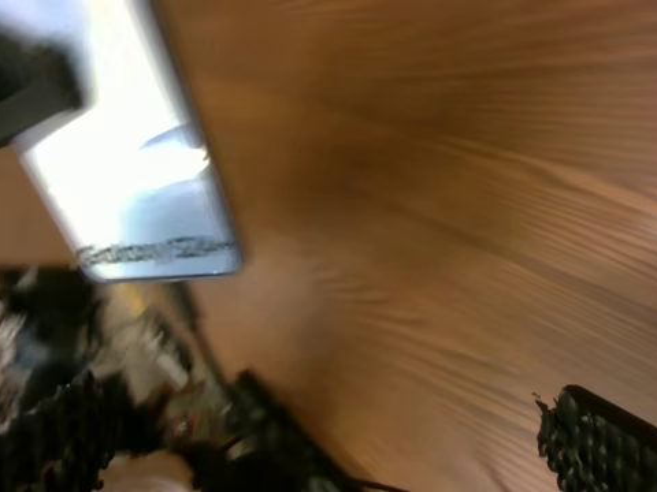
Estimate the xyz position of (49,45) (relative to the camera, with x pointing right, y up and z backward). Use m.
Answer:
(-0.086, 0.062, -0.138)

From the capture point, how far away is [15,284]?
10.594ft

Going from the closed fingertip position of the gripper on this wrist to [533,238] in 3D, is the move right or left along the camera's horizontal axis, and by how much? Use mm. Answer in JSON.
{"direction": "right", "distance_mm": 154}

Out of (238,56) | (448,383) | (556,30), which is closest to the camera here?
(556,30)

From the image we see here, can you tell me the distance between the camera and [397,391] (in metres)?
0.43

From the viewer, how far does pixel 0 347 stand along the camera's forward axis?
9.200 feet

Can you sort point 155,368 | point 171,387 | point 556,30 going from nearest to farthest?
point 556,30, point 171,387, point 155,368

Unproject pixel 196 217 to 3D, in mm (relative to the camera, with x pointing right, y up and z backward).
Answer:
(-45, 10, -154)

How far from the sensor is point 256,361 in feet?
1.95

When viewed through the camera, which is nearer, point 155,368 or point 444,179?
point 444,179

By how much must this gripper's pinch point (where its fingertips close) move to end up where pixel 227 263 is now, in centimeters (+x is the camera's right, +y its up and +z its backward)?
(-3.8, 2.8, -6.5)

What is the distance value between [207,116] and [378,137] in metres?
0.35

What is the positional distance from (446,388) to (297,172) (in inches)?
11.60

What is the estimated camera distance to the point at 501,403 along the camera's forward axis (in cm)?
35.2

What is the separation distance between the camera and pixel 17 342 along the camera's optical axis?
2.93 m

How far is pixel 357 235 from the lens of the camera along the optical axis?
1.521 ft

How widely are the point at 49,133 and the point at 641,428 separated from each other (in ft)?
0.62

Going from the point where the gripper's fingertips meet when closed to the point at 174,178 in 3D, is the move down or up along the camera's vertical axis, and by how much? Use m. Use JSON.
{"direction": "up", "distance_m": 0.057}

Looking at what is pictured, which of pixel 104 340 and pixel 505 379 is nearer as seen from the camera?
pixel 505 379

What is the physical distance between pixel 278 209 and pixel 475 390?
0.32 m

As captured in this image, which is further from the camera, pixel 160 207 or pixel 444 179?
pixel 444 179

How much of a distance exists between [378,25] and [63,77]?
372 millimetres

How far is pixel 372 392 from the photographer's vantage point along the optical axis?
449 millimetres

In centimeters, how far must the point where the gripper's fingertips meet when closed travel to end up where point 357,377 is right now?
38.5

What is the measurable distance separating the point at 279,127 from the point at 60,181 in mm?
411

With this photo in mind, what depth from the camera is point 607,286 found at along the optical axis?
29.8 centimetres

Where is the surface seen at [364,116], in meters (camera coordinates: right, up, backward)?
(0.038, 0.133, -0.456)
